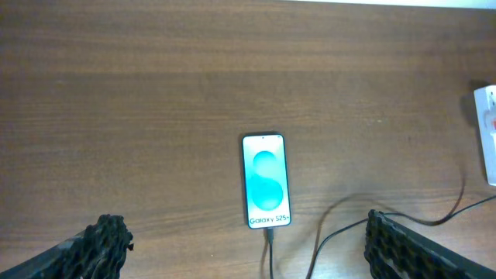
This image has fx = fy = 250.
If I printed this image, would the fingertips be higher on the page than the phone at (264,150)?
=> No.
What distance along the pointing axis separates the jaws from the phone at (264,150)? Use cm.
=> ~31.8cm.
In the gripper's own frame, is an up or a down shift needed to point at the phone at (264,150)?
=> Down.
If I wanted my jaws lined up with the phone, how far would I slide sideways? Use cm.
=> Right 2.8cm.
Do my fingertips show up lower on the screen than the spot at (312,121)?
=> Yes.
